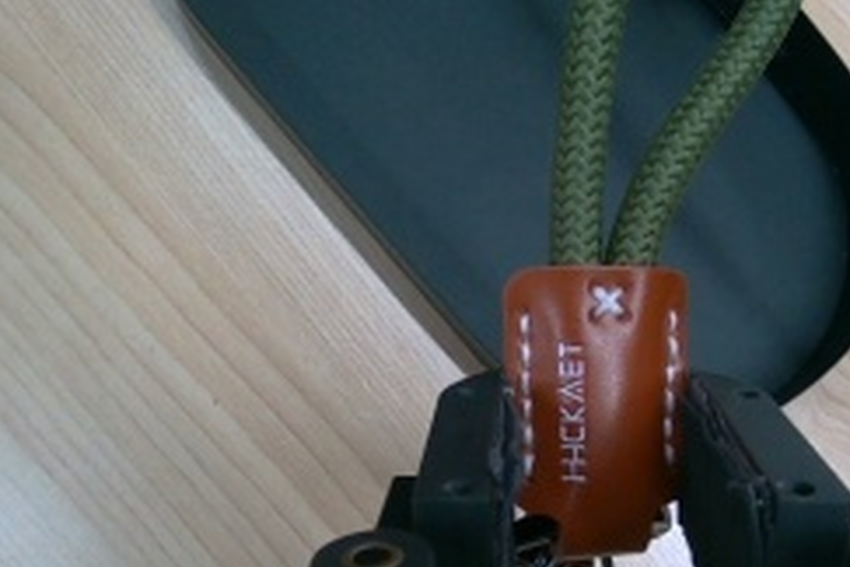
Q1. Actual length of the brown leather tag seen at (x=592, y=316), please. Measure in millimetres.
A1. At its longest, the brown leather tag seen at (x=592, y=316) measures roughly 36 mm.

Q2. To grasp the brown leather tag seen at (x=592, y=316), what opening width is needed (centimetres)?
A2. The real width of the brown leather tag seen at (x=592, y=316) is roughly 2.0 cm.

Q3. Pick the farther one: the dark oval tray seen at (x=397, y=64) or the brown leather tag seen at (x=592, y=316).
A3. Measured from the camera, the farther of the dark oval tray seen at (x=397, y=64) and the brown leather tag seen at (x=592, y=316) is the dark oval tray.

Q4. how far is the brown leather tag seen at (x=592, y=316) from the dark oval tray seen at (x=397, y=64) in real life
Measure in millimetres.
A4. The distance from the dark oval tray seen at (x=397, y=64) to the brown leather tag seen at (x=592, y=316) is 207 mm.

